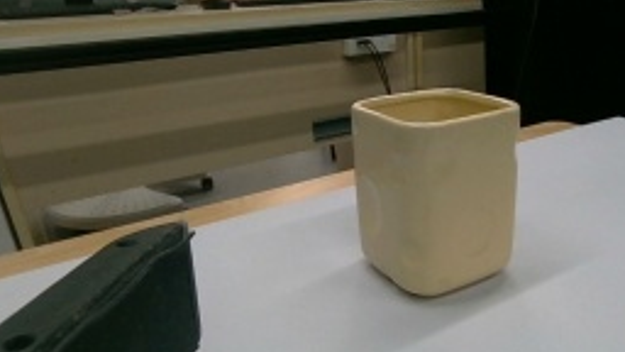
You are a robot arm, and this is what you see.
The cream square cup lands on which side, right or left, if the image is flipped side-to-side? left
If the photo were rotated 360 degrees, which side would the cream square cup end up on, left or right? right
